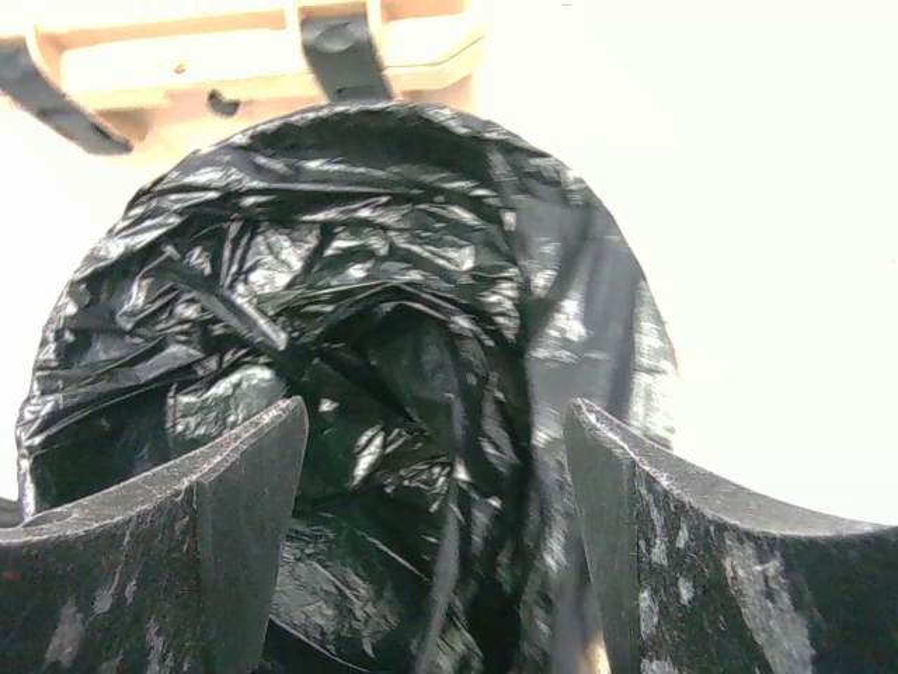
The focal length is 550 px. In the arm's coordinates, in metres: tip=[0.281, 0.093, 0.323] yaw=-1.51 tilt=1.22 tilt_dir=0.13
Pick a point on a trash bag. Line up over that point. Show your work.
Trash bag: at (387, 263)
Where the gripper would land: (458, 437)
Error right in the picture ≈ -0.039 m
Error up in the picture ≈ 0.090 m
Picture right, in the arm's axes = (cos(yaw), sin(yaw)) = (cos(-1.51), sin(-1.51)) = (0.061, -0.998)
Picture up, in the arm's axes = (-sin(yaw), cos(yaw)) = (0.998, 0.061)
Move = error right × picture right + error up × picture up = -0.039 × (0.061, -0.998) + 0.090 × (0.998, 0.061) = (0.087, 0.044) m
Target = tip + move = (0.281, 0.093) + (0.087, 0.044) = (0.368, 0.137) m
Length of the move = √(0.087² + 0.044²) = 0.097 m
Lined up before the move (within 0.02 m)? 0.097 ≥ 0.02, so no
